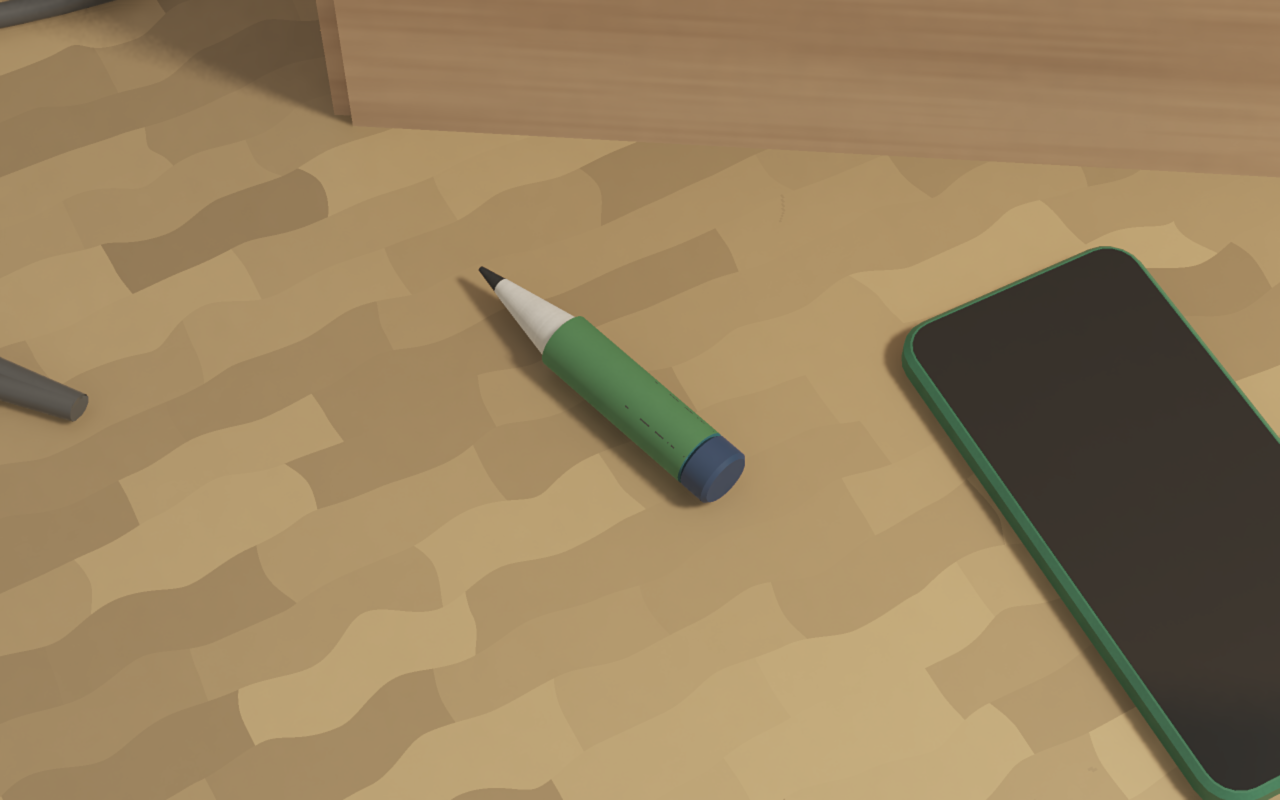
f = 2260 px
### What's the distance from my viewpoint to the point at (169, 226)? Use centimetres. Format: JSON
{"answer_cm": 58.3}

### Report the point-to-point distance between the marker at pixel (625, 393) and the point at (968, 459). Use centimetres. Format: JSON
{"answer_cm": 8.4}

### camera to the marker at pixel (625, 393) distance pls
Use centimetres. Format: JSON
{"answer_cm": 53.9}

### Is the point at (493, 166) less than 100 cm out from the lens? Format: JSON
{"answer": true}

### What distance separates the point at (220, 482) from the camera? Use centimetres. Format: JSON
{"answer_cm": 54.2}

### How far from the camera would you say the point at (968, 459) is? Use centimetres. Format: JSON
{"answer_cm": 54.3}

### depth from camera for the point at (494, 38)
Use centimetres. Format: JSON
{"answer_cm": 56.9}

